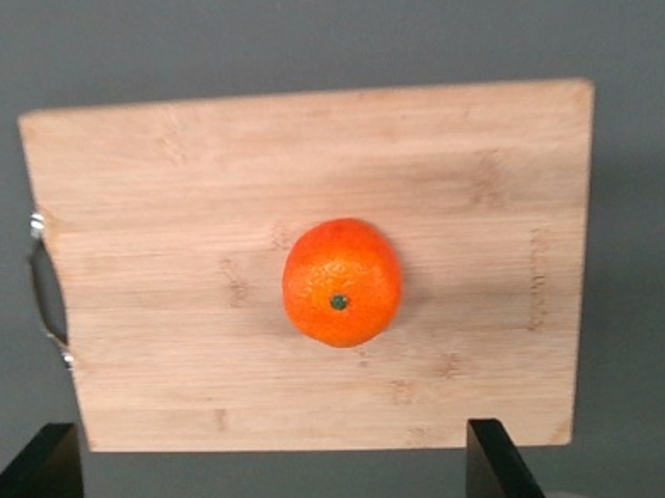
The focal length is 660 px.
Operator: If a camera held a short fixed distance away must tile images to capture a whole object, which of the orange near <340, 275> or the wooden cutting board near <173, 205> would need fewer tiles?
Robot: The orange.
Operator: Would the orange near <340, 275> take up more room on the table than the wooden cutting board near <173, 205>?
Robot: No.
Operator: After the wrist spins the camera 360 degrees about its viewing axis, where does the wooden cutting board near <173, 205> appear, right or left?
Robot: Left.
